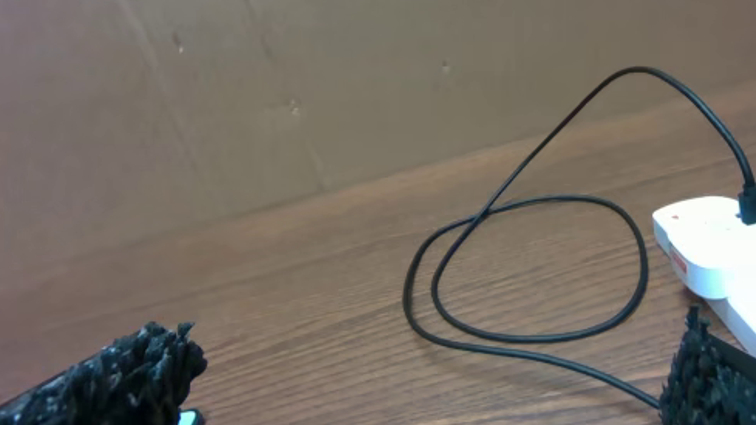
how far ahead of the gripper tips is the black plug along its axis
(in inches) Just the number.
Answer:
7.0
Is the black plug leftwards compared to the claw? (yes/no)
Answer:
No
